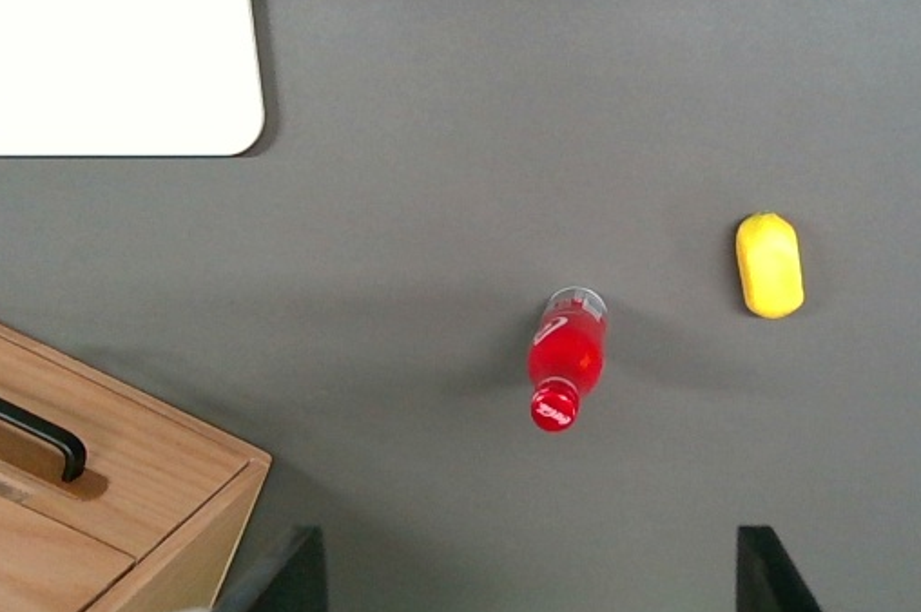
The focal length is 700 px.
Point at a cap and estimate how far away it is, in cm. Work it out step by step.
Location: (555, 397)
Endpoints: (555, 379), (555, 431)
Apparent size = 431 − 379 = 52 px
Actual size ≈ 3.1 cm
Distance = focal length × actual size ÷ apparent size = 700 × 3.1 ÷ 52 = 41.7 cm
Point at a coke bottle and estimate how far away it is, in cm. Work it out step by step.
Location: (564, 361)
Endpoints: (528, 356), (602, 362)
Apparent size = √((602 − 528)² + (362 − 356)²) = 74 px
Actual size ≈ 5.1 cm
Distance = focal length × actual size ÷ apparent size = 700 × 5.1 ÷ 74 = 48.2 cm
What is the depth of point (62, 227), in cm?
59.8
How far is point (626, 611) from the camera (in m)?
0.662
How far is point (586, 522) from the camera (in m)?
0.638
